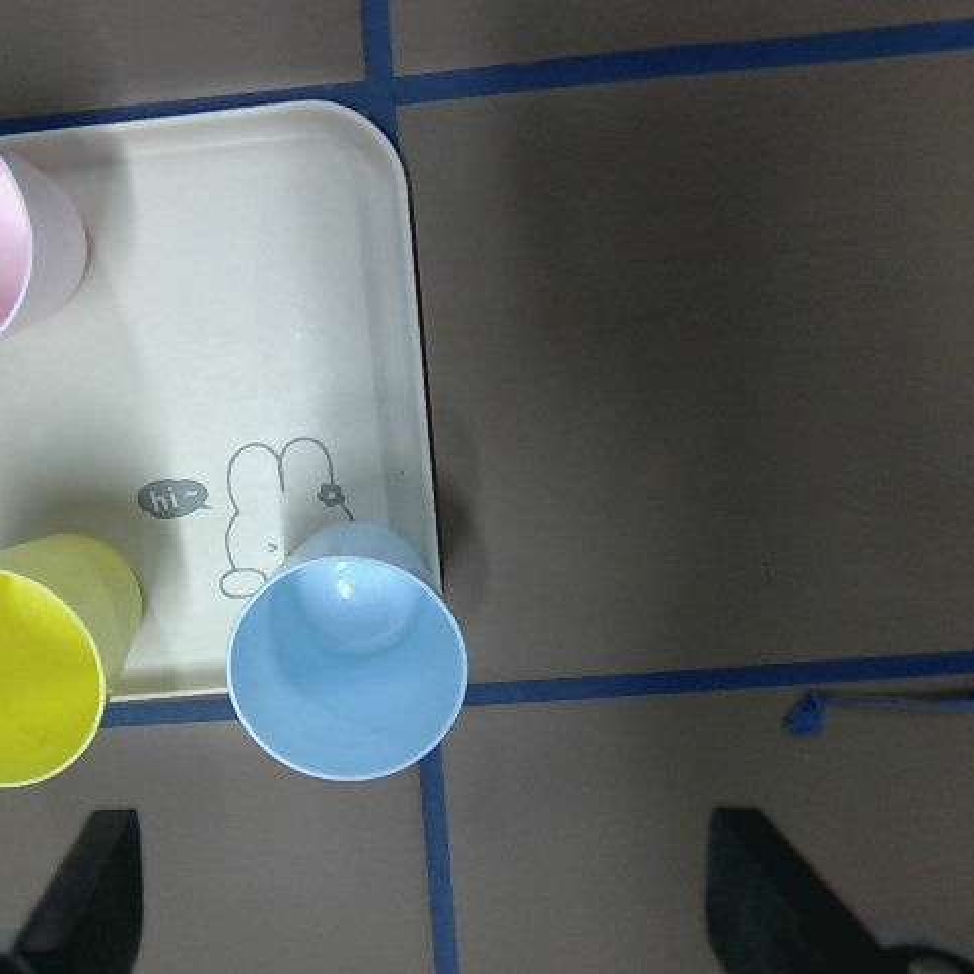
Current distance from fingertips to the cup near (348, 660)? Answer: 21.7 centimetres
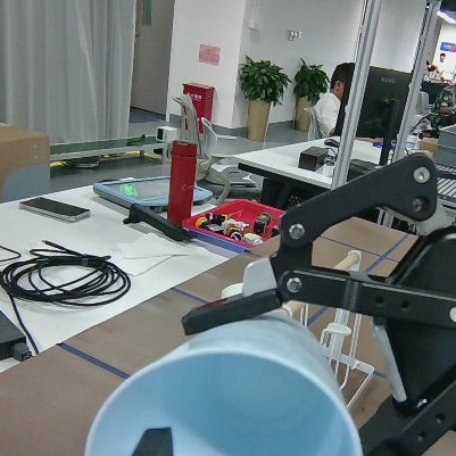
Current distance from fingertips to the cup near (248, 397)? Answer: 7.8 centimetres
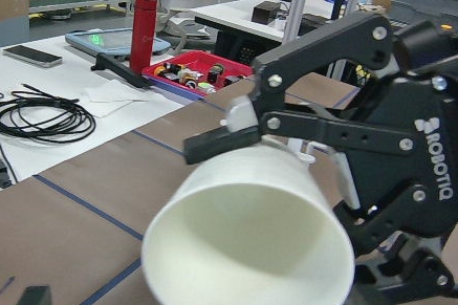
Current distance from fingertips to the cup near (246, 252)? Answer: 6.9 centimetres
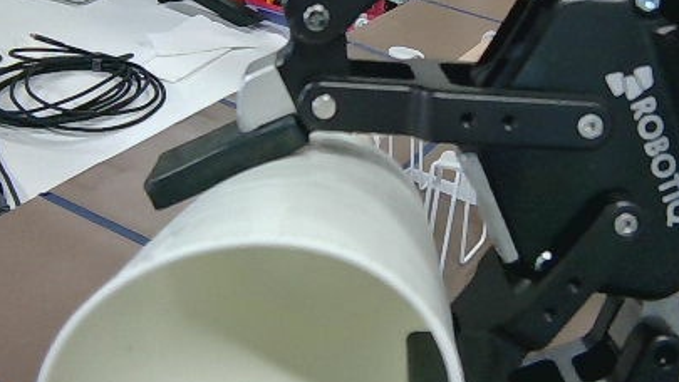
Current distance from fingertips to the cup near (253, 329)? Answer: 6.4 centimetres
